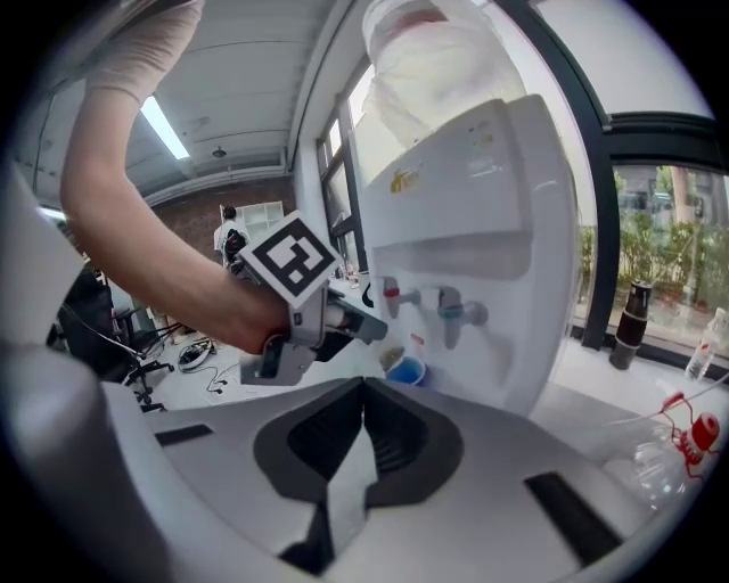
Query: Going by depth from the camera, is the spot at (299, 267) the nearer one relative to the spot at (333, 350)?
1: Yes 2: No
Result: 1
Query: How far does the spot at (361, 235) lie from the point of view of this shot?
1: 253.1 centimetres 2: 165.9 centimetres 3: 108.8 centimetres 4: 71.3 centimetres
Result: 2
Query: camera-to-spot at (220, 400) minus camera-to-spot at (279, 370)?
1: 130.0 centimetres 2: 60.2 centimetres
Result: 2
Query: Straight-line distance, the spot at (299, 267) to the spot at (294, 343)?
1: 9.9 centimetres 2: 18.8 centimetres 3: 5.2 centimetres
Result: 1
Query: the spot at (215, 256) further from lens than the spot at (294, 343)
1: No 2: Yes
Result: 2
